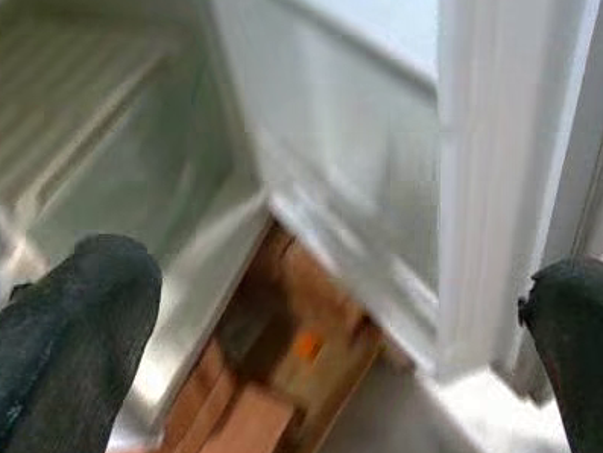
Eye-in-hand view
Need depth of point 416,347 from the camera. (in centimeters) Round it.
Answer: 51
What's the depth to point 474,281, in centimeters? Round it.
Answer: 40
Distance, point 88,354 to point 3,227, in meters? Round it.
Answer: 0.38
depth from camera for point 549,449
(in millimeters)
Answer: 829
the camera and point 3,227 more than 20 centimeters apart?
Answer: Yes.
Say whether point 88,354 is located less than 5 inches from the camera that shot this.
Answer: Yes.
